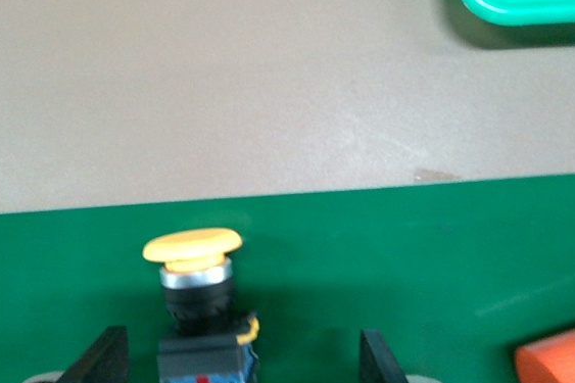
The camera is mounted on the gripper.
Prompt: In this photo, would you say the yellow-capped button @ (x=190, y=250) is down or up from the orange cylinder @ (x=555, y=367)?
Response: up

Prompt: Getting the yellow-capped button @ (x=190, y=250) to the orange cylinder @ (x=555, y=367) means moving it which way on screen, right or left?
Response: right

